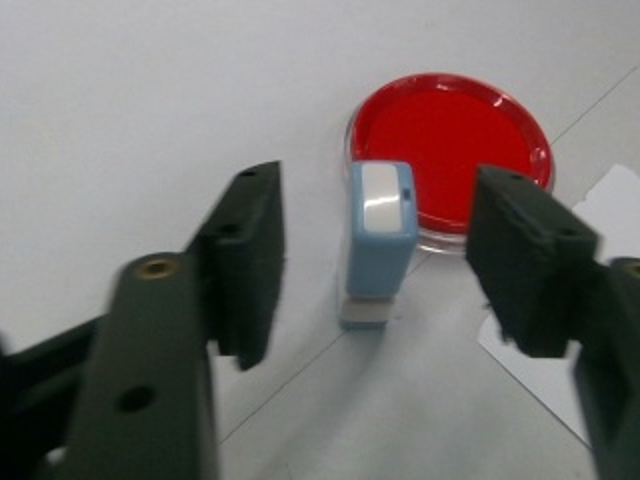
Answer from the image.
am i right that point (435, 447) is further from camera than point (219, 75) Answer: no
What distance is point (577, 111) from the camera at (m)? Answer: 0.190m
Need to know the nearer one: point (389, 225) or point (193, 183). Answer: point (389, 225)
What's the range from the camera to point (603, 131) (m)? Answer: 0.184m
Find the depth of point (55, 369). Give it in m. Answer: 0.063m
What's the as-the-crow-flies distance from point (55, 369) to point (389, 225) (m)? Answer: 0.066m
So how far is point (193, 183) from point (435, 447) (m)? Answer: 0.122m
